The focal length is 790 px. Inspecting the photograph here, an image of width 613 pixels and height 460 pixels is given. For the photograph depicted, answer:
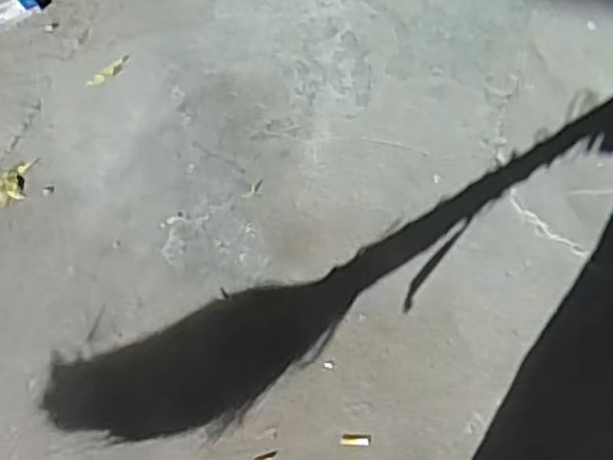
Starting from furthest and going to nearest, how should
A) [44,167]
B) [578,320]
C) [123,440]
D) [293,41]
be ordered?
[293,41]
[44,167]
[578,320]
[123,440]

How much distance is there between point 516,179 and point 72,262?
3.028 feet

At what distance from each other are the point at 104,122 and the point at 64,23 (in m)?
0.321

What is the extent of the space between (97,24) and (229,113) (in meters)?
0.412

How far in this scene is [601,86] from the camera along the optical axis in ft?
5.857

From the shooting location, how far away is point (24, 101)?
5.730 ft

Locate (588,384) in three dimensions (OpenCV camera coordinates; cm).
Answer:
(52.3, 28.5, 144.4)

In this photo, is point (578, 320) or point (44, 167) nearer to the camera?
point (578, 320)

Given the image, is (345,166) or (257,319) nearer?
(257,319)

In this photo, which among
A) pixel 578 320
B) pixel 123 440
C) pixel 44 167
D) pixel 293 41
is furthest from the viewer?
pixel 293 41

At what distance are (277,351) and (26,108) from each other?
2.627ft

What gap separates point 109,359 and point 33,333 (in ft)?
0.486

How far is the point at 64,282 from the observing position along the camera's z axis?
151.5 centimetres

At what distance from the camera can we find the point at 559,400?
1.425m

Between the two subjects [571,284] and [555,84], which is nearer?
[571,284]

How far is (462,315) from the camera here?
4.902ft

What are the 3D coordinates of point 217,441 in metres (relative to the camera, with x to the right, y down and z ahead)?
(-0.154, 0.368, 1.367)

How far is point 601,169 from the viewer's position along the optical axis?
1677 mm

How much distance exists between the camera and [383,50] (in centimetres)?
183.1

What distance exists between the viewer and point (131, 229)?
1587 mm

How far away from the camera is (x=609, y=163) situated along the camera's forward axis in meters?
1.691

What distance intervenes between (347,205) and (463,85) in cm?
42.8

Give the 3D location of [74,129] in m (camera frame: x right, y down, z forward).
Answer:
(-0.503, -0.218, 1.714)
